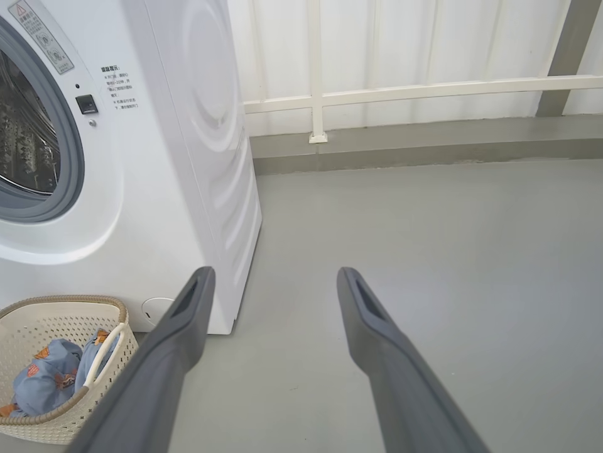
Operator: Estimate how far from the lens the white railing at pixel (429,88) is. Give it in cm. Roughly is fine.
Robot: It's 114 centimeters away.
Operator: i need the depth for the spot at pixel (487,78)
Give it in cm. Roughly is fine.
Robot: Estimated at 114 centimeters.
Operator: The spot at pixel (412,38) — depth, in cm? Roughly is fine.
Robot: Roughly 109 centimeters from the viewpoint.
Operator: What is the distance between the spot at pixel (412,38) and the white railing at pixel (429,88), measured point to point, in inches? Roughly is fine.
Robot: It's about 7 inches.
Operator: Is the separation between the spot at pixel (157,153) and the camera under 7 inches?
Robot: No
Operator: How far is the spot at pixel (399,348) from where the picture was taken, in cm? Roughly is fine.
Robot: Roughly 8 centimeters.
